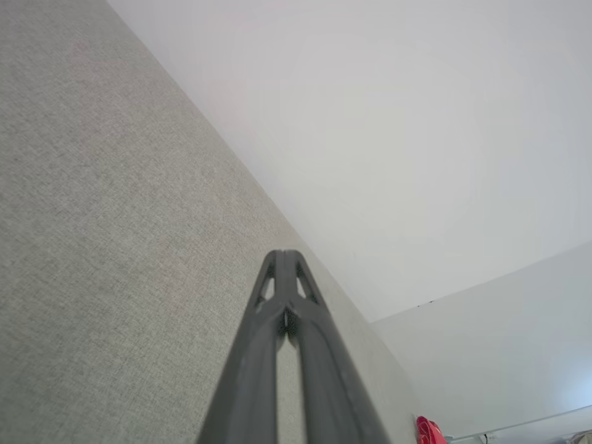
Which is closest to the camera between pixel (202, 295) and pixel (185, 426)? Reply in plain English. Pixel (185, 426), it seems.
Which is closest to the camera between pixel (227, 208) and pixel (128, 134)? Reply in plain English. Pixel (128, 134), it seems.
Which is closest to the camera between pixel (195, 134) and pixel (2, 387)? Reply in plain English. Pixel (2, 387), it seems.
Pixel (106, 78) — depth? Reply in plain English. Approximately 26.4 centimeters.
